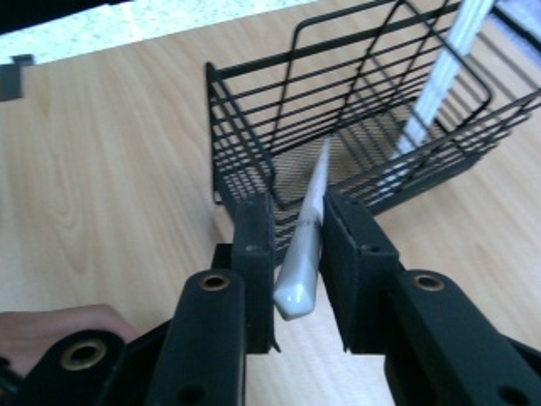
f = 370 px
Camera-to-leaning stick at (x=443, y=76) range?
23.5 cm

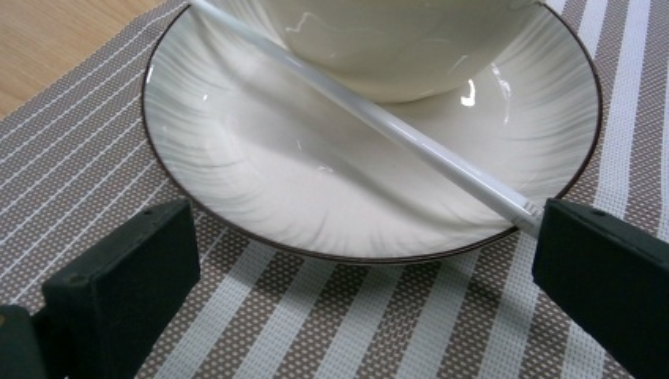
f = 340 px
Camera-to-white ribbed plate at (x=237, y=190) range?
13.1 cm

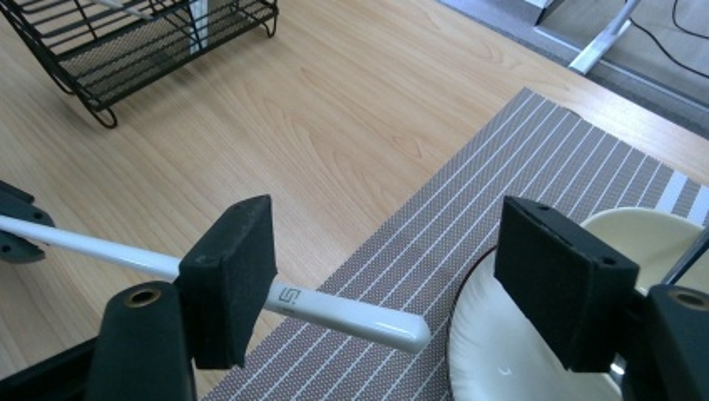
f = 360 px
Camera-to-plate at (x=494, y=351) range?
22.2 cm

